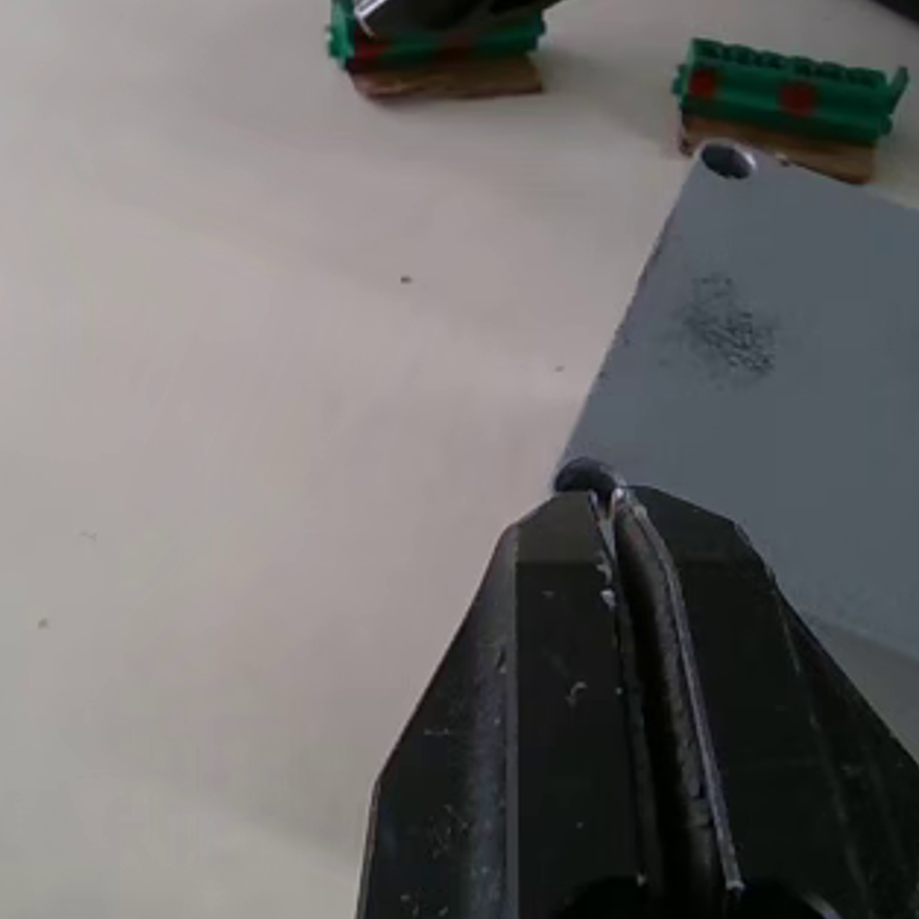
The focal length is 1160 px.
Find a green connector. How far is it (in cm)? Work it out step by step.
Pixel: (724, 83)
Endpoints: (678, 77), (892, 108)
Apparent size = √((892 − 678)² + (108 − 77)²) = 216 px
Actual size ≈ 4.8 cm
Depth = focal length × actual size / apparent size = 1160 × 4.8 / 216 = 25.8 cm
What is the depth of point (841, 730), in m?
0.066
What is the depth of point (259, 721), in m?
0.165
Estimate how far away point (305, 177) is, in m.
0.233
